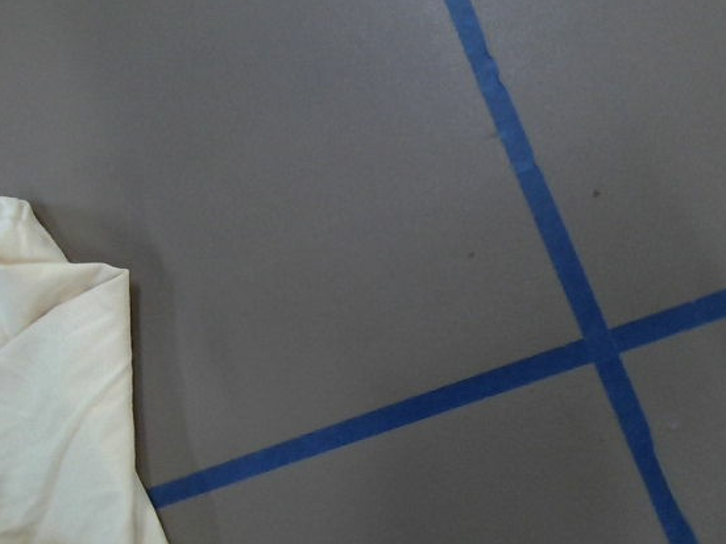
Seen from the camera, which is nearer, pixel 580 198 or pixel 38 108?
pixel 580 198

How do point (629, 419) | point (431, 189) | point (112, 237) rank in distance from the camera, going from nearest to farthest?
point (629, 419) < point (431, 189) < point (112, 237)

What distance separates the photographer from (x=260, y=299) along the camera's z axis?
273 millimetres

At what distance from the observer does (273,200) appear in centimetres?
27.6

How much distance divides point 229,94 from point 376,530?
0.205 meters

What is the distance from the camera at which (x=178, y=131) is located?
289 millimetres

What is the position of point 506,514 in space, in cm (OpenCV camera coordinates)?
(5.7, 9.7, 24.4)

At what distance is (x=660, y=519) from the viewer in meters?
0.232

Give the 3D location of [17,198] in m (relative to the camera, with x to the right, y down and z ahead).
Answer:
(-0.174, -0.037, 0.305)

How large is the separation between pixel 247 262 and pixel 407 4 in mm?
136

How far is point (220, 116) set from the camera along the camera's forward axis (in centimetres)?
28.5

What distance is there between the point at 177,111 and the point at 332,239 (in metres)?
0.100

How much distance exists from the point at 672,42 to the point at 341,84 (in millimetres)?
137

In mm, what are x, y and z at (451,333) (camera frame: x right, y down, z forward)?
(37, 26, 254)

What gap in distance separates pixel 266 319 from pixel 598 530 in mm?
159

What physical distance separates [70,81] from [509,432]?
0.268 metres

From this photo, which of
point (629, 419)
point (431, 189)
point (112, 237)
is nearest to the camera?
point (629, 419)

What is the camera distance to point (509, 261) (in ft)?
0.824

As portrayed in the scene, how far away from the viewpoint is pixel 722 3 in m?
0.242

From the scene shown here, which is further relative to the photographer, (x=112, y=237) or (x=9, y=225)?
(x=112, y=237)

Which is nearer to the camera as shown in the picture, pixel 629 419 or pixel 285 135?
pixel 629 419

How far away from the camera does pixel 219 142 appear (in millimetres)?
284

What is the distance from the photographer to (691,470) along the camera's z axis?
231 mm
